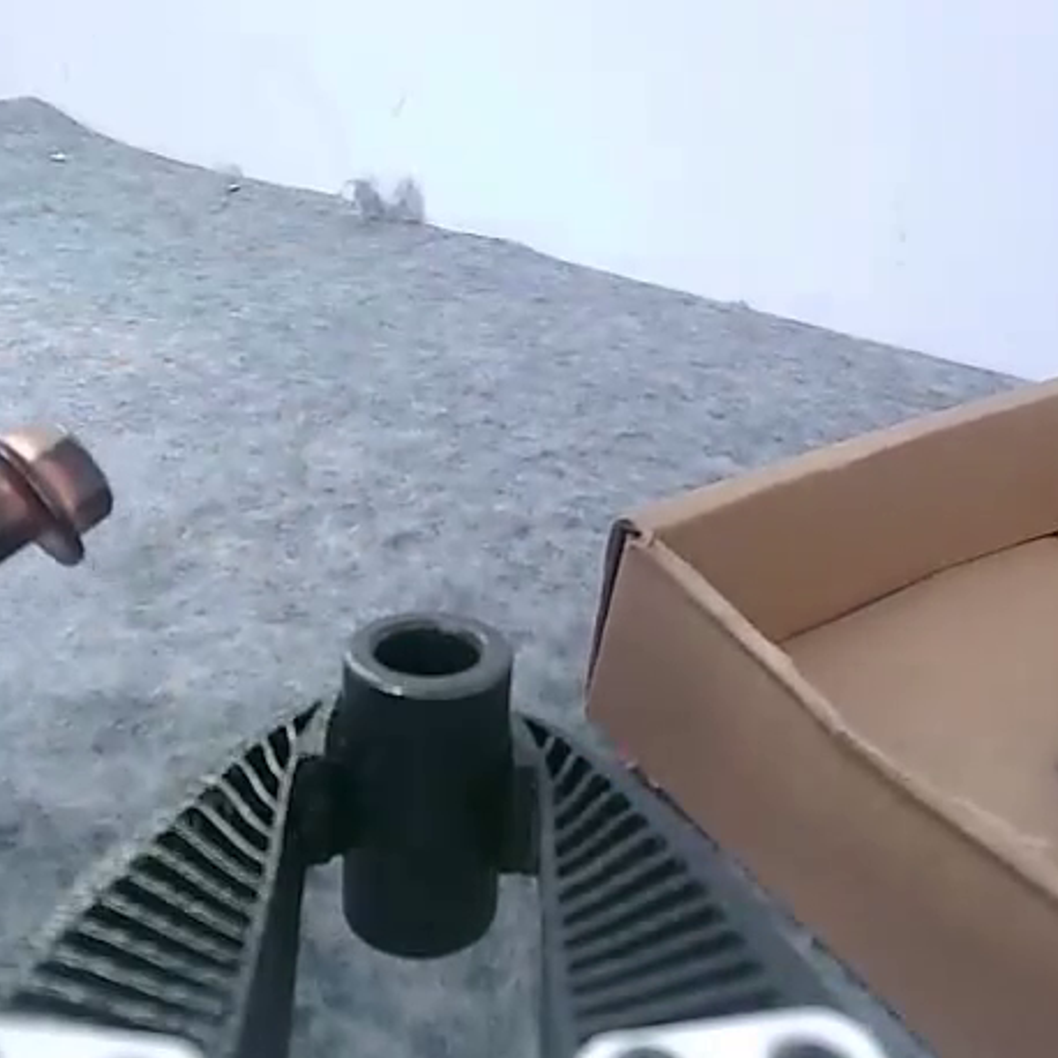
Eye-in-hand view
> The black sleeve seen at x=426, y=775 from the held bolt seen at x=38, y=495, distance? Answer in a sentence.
The real-world distance between the black sleeve and the held bolt is approximately 0.058 m.
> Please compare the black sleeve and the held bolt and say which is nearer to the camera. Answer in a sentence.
Measured from the camera, the closer of the black sleeve and the held bolt is the black sleeve.
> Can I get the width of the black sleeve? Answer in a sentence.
The real-world width of the black sleeve is close to 0.019 m.
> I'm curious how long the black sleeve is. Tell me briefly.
Lengthwise, the black sleeve comes in at around 0.038 m.
